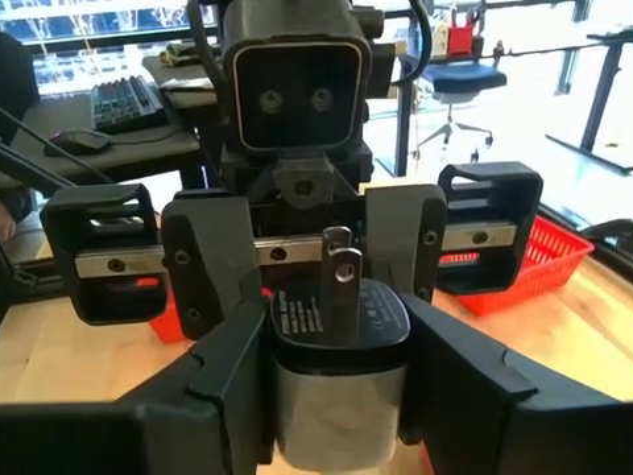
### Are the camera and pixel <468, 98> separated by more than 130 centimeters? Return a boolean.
true

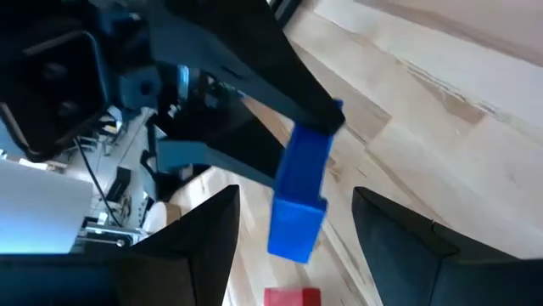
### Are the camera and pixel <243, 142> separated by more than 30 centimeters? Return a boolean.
false

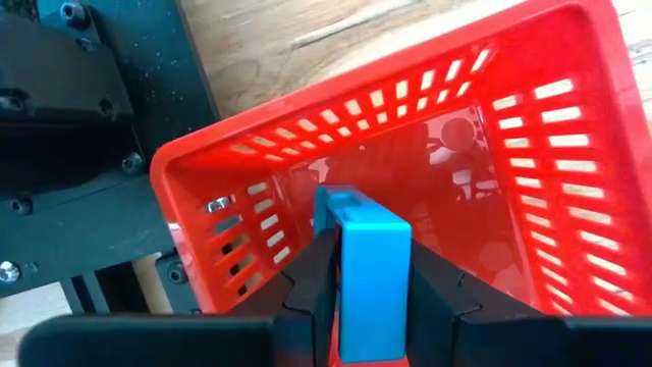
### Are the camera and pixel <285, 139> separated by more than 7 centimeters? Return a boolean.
true

